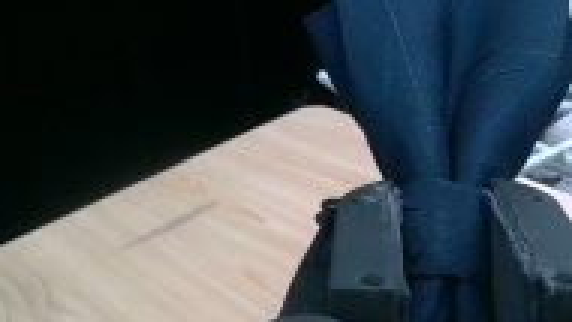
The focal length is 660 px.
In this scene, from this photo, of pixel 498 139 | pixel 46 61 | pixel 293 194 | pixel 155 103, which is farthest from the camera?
pixel 155 103

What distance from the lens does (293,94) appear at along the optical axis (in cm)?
166.3

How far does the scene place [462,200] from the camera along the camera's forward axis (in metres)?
0.10

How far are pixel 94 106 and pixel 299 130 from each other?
0.75m

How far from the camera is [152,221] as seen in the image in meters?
0.53

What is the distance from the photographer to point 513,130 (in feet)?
0.35

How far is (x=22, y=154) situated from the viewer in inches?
48.77

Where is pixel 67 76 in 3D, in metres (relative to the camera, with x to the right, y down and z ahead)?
(-0.379, -0.147, 1.251)

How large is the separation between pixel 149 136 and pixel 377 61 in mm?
1338

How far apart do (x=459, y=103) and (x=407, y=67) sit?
1.2 centimetres

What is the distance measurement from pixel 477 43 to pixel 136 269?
401 mm

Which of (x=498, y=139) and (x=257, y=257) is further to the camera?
(x=257, y=257)

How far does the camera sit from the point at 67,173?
1.31 m

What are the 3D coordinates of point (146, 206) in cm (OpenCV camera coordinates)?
(-11.0, 3.8, 55.1)

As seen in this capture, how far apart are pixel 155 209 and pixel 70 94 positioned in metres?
0.79

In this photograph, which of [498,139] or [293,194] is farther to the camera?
[293,194]

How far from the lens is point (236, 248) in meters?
0.49

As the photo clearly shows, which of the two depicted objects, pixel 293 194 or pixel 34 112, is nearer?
pixel 293 194

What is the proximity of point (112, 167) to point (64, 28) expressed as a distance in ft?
0.95

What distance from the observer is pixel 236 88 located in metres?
1.53

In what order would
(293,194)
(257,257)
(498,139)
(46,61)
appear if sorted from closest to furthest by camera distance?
1. (498,139)
2. (257,257)
3. (293,194)
4. (46,61)

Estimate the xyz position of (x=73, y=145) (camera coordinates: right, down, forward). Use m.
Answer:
(-0.388, -0.025, 1.304)

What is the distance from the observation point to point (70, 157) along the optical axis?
1.31 meters
